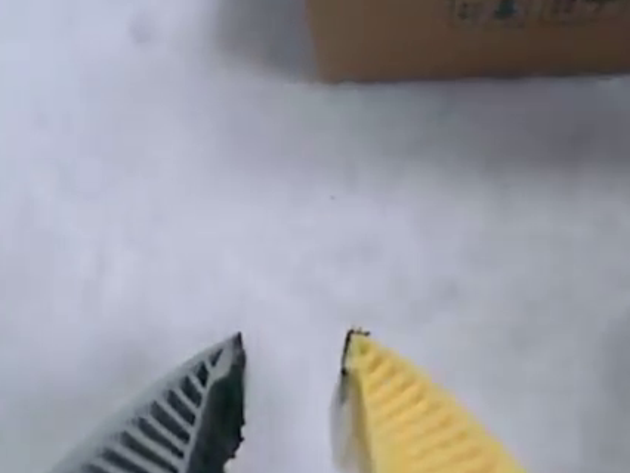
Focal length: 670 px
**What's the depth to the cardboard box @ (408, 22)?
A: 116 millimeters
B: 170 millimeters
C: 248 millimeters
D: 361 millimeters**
B: 170 millimeters

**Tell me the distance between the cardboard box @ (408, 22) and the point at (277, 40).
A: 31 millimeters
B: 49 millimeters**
B: 49 millimeters

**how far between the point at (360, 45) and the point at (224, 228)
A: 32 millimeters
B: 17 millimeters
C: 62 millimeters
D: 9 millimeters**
C: 62 millimeters

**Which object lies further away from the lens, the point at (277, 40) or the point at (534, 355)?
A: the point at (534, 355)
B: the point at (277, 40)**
B: the point at (277, 40)

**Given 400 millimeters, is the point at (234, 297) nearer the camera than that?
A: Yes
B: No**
A: Yes

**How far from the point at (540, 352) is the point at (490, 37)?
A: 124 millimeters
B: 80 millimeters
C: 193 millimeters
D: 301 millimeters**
B: 80 millimeters

